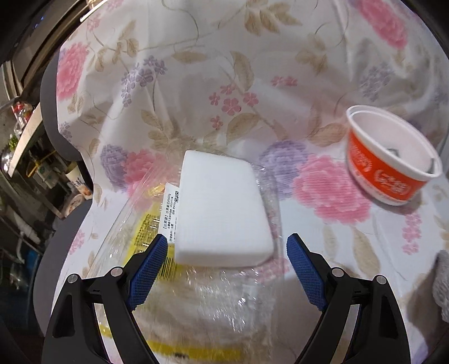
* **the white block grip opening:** 69 mm
